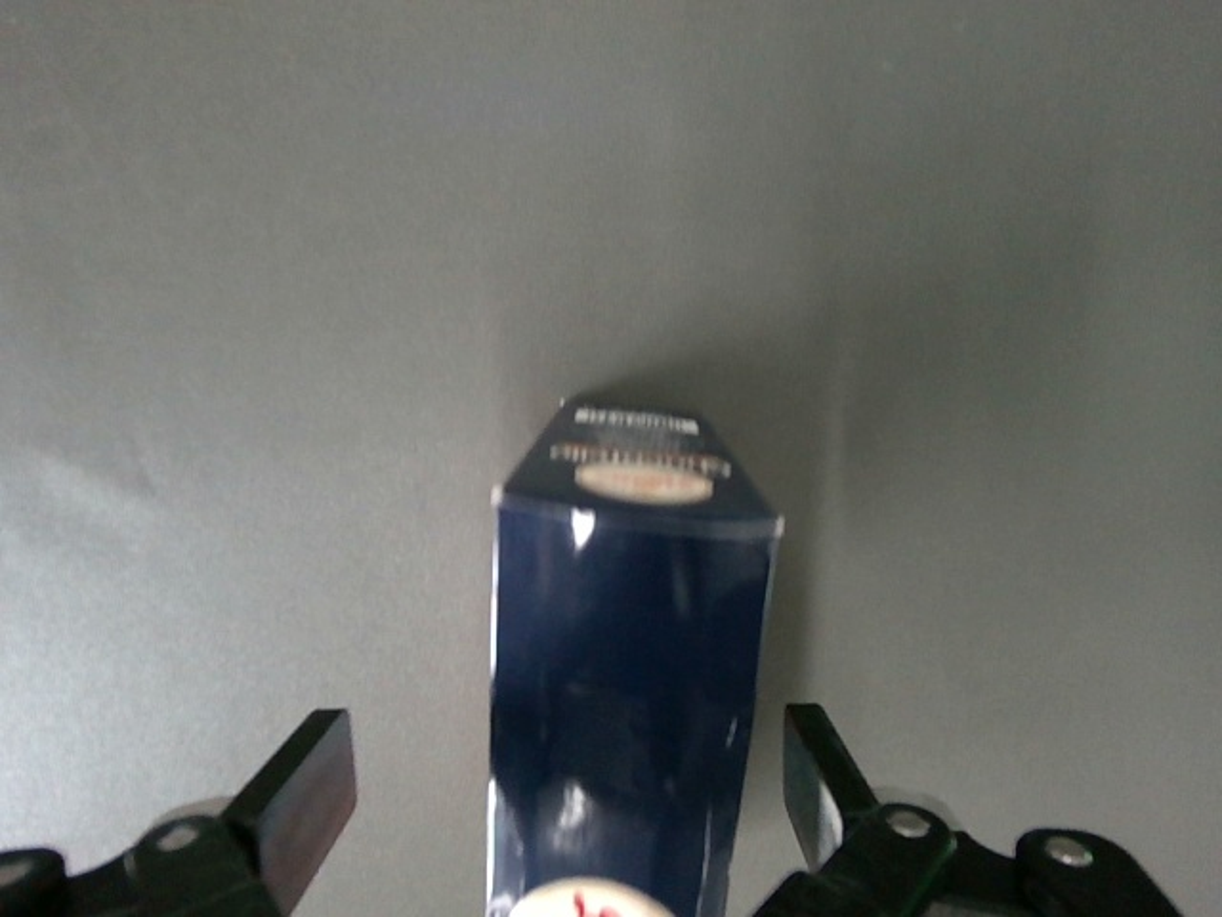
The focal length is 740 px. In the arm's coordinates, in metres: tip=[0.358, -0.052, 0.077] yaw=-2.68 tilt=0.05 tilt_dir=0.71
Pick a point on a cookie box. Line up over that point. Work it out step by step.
Cookie box: pixel (631, 669)
Where the gripper would land: (561, 705)
Offset right in the picture ~ 0.018 m
Offset up in the picture ~ 0.034 m
Picture right, in the arm's axes = (cos(yaw), sin(yaw)) = (cos(-2.68), sin(-2.68)) = (-0.895, -0.445)
Picture up, in the arm's axes = (-sin(yaw), cos(yaw)) = (0.445, -0.895)
Move = offset right * picture right + offset up * picture up = 0.018 * (-0.895, -0.445) + 0.034 * (0.445, -0.895) = (-0.001, -0.038) m
New position = tip + move = (0.358, -0.052) + (-0.001, -0.038) = (0.357, -0.090) m
Distance to move = sqrt((-0.001)**2 + (-0.038)**2) = 0.038 m
Lined up to begin with (within 0.02 m)? 0.038 >= 0.02, so no
